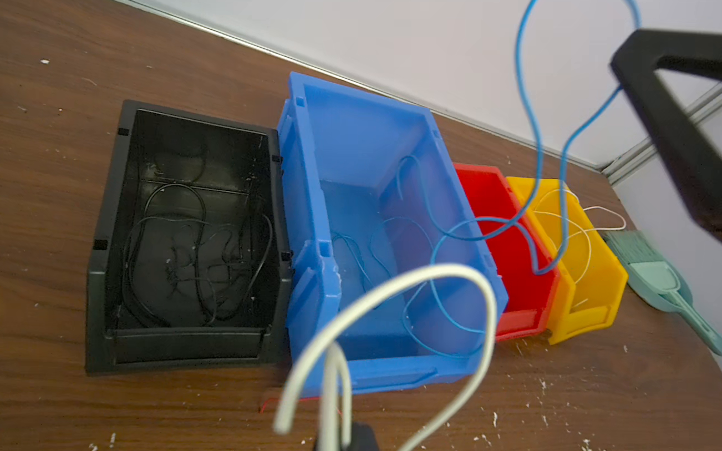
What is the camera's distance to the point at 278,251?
0.262 metres

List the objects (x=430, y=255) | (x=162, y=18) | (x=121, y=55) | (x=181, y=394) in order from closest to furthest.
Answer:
(x=181, y=394)
(x=430, y=255)
(x=121, y=55)
(x=162, y=18)

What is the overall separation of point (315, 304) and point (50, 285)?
7.74 inches

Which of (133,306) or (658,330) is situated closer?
(133,306)

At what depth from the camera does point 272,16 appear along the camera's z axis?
528 mm

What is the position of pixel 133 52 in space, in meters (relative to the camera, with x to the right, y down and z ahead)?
(-0.261, -0.184, 0.411)

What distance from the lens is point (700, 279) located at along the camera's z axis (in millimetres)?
671

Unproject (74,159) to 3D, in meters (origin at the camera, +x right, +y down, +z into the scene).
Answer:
(-0.253, -0.054, 0.314)

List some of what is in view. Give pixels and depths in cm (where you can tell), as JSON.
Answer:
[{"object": "red bin", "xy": [519, 324], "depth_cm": 40.4}, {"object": "white cable", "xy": [440, 269]}, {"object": "black bin", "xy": [183, 361], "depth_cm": 24.3}, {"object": "blue bin", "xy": [385, 371], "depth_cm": 27.8}, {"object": "yellow bin", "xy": [587, 314], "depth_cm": 44.8}]

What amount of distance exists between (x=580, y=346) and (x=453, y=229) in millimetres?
280

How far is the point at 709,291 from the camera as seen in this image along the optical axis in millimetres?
657

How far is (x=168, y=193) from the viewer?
13.12 inches

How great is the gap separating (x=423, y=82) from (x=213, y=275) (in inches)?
19.17

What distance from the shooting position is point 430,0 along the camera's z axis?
536mm

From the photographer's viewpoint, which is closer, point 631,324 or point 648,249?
point 631,324

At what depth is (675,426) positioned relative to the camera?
0.486 meters

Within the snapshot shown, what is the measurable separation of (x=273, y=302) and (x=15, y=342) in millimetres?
168

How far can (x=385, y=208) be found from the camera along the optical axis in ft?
1.422
